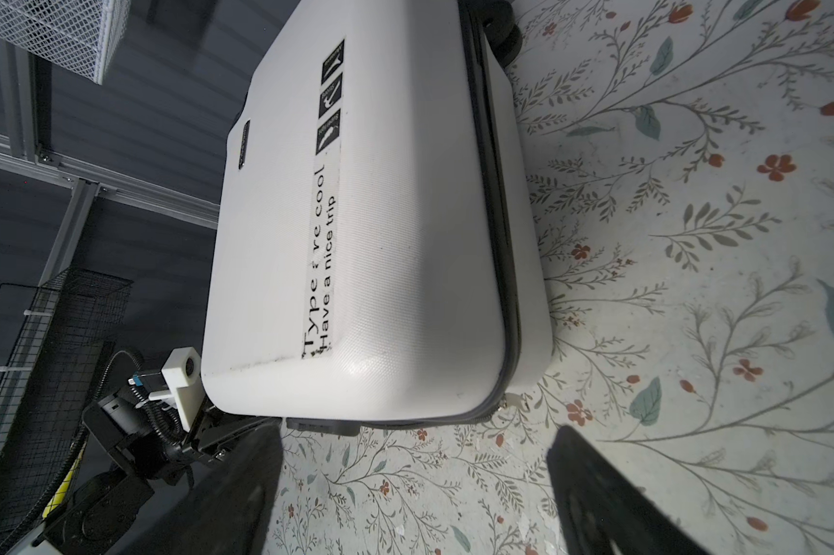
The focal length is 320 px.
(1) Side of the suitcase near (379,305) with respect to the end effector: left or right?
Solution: left
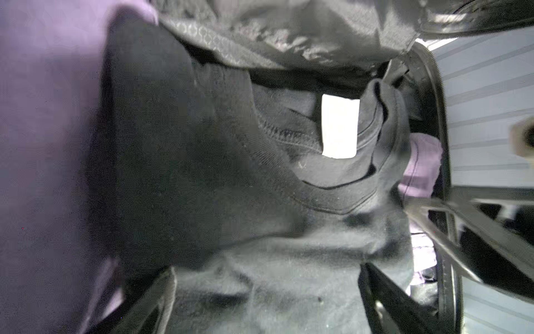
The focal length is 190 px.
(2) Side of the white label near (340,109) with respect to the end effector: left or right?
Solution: right
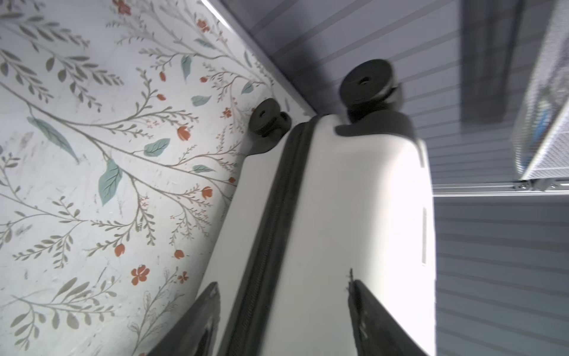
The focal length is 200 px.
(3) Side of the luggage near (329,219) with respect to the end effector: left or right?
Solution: right
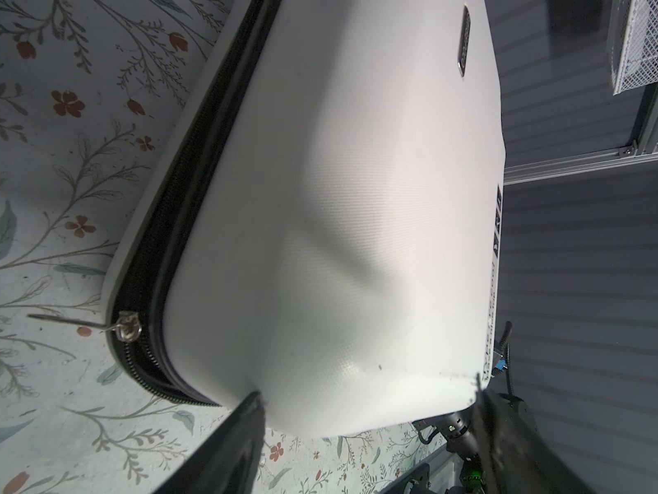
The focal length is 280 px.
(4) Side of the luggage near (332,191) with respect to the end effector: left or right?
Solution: left
